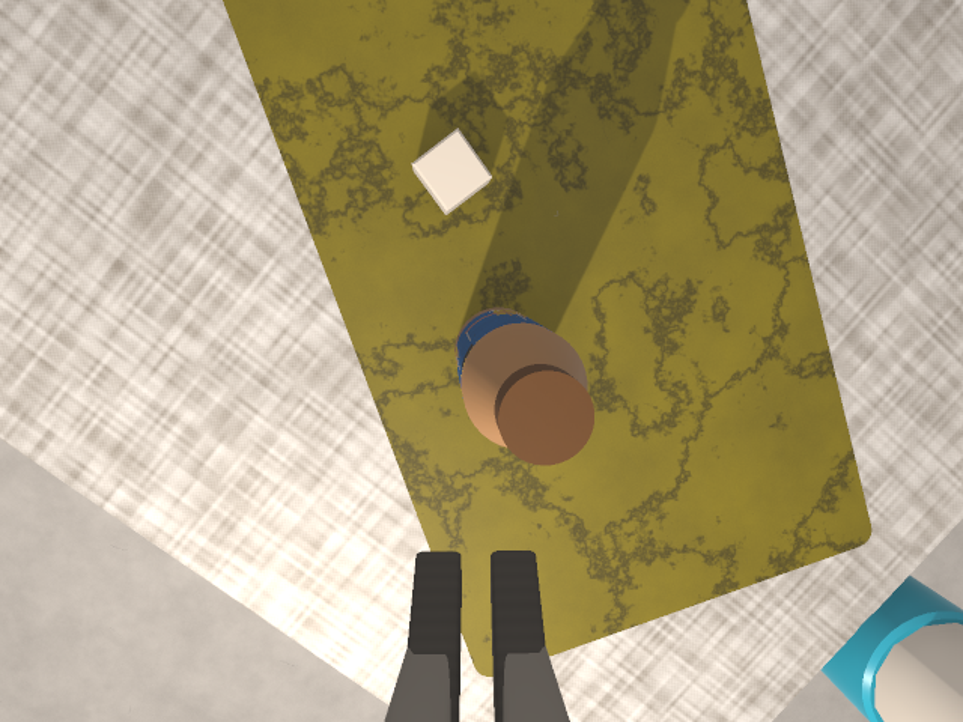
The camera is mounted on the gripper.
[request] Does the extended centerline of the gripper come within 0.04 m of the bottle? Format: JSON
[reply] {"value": true}
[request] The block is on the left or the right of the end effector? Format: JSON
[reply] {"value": "left"}
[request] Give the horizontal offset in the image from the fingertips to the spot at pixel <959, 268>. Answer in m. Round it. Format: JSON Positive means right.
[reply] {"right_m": 0.27}
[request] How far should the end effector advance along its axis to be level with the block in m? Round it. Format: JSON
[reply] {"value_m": 0.22}
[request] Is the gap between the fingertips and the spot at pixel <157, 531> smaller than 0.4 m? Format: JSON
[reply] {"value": true}
